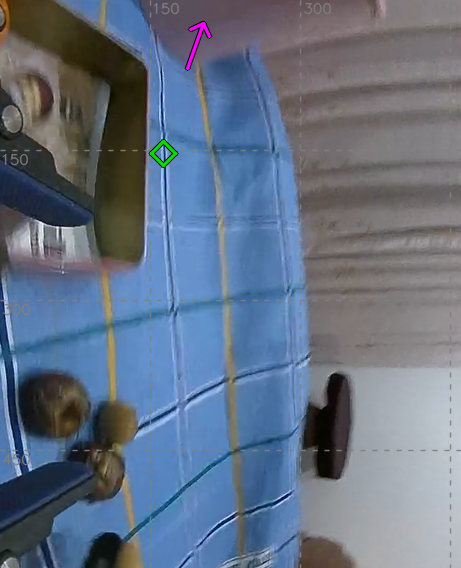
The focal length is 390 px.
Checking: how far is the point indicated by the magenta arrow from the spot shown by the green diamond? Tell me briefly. They're about 143 millimetres apart.
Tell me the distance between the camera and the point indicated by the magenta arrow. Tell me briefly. It's roughly 318 millimetres from the lens.
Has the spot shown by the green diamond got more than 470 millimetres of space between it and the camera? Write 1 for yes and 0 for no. 0
